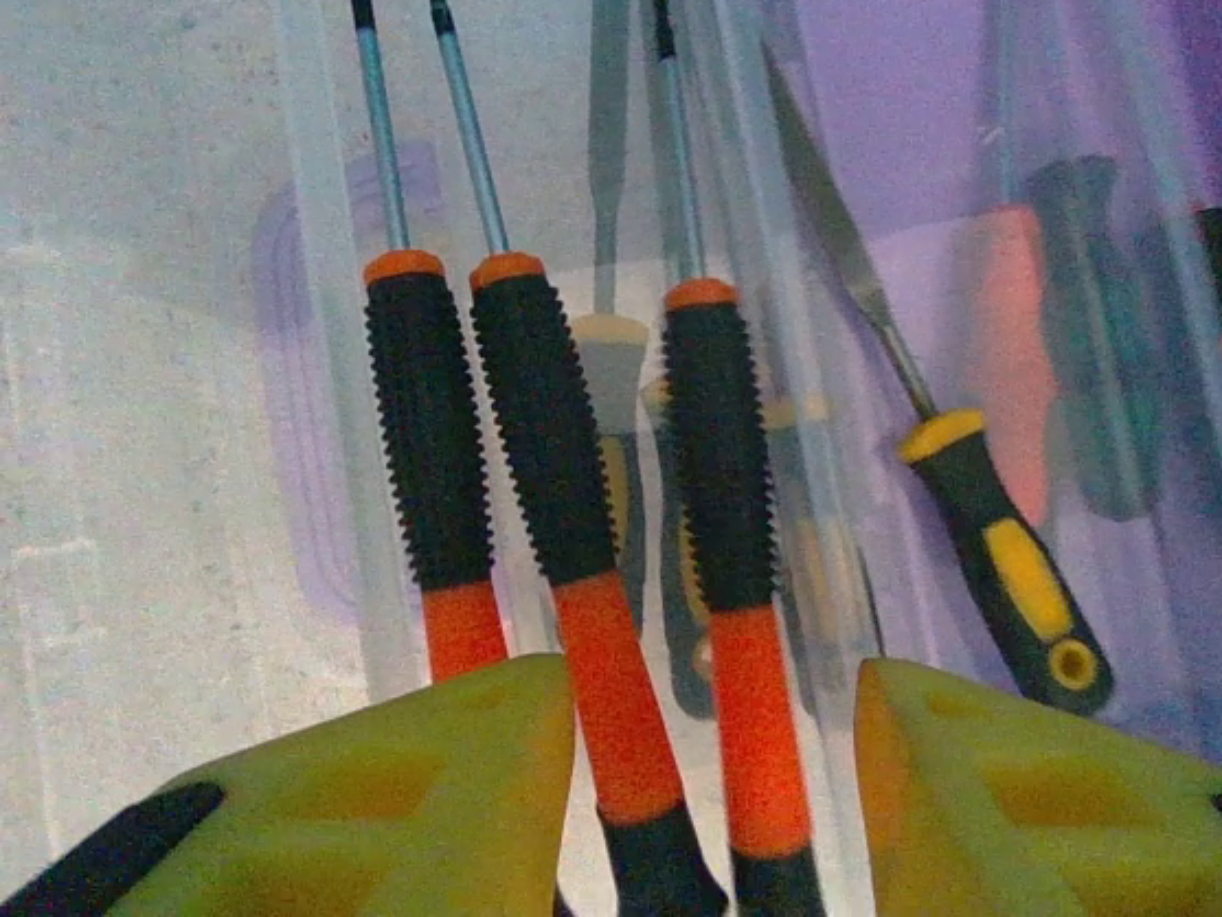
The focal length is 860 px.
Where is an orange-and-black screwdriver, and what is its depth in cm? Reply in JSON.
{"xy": [714, 395], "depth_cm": 11.9}
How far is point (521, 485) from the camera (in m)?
0.119
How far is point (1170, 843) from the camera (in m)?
0.057
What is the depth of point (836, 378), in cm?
16.5
